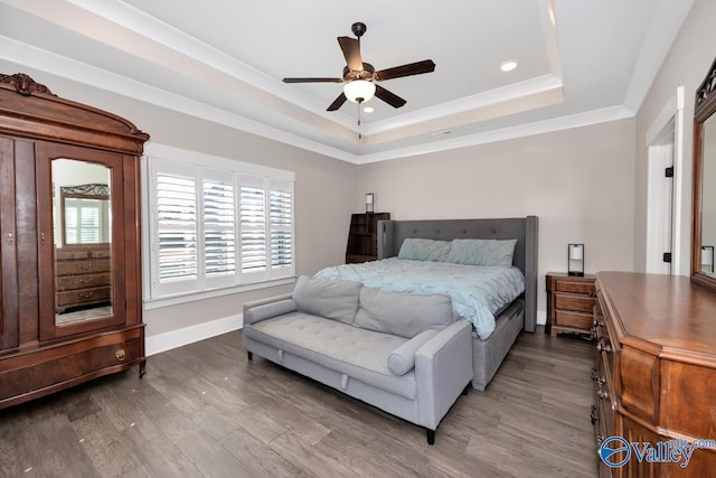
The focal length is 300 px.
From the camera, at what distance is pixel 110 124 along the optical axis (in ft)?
8.30

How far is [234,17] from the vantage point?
2514 mm

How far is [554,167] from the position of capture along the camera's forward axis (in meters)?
4.00

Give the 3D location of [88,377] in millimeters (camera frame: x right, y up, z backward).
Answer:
(-2129, -1098, -2406)

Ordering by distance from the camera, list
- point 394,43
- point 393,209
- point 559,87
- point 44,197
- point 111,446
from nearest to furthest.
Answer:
point 111,446 → point 44,197 → point 394,43 → point 559,87 → point 393,209

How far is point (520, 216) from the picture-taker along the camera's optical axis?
14.0 ft

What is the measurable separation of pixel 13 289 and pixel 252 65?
280 cm

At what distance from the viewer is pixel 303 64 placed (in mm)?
3230

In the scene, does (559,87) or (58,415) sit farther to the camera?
(559,87)

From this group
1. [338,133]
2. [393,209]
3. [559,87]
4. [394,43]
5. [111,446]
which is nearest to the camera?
[111,446]

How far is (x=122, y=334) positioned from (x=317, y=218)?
3057mm

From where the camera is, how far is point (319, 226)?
5.14 m

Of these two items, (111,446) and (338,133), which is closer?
(111,446)

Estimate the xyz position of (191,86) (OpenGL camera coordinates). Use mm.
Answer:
(-1676, 1535, -3066)

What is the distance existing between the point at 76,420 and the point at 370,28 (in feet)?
12.3

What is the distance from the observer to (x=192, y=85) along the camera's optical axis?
120 inches

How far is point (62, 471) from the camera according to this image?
166 cm

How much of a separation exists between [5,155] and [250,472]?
8.62ft

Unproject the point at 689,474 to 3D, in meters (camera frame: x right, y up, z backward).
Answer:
(0.79, -0.56, -0.72)

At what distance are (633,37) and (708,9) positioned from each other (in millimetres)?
652

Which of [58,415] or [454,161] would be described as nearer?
[58,415]

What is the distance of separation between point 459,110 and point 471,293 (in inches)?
111

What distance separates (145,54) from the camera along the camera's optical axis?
2594mm
